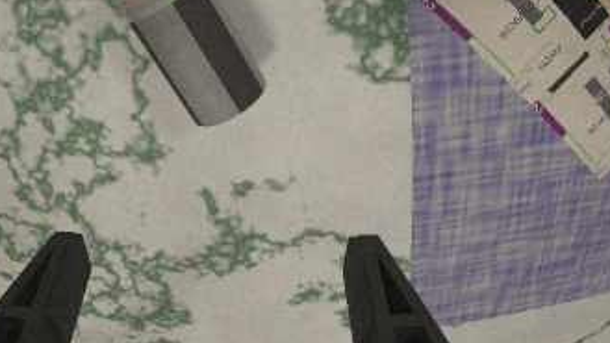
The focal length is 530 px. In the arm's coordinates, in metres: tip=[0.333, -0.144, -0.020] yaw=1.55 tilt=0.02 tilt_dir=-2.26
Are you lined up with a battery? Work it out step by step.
Battery: at (190, 36)
Spot straight below the gripper: (230, 109)
Gap right in the picture ≈ -0.010 m
Gap up in the picture ≈ 0.038 m
Picture right, in the arm's axes = (cos(yaw), sin(yaw)) = (cos(1.55), sin(1.55)) = (0.021, 1.000)
Picture up, in the arm's axes = (-sin(yaw), cos(yaw)) = (-1.000, 0.021)
Move = gap right · picture right + gap up · picture up = -0.010 · (0.021, 1.000) + 0.038 · (-1.000, 0.021) = (-0.038, -0.009) m
Target = tip + move = (0.333, -0.144) + (-0.038, -0.009) = (0.295, -0.153) m
Length of the move = √((-0.038)² + (-0.009)²) = 0.039 m
Lined up (within 0.02 m)? 0.039 ≥ 0.02, so no
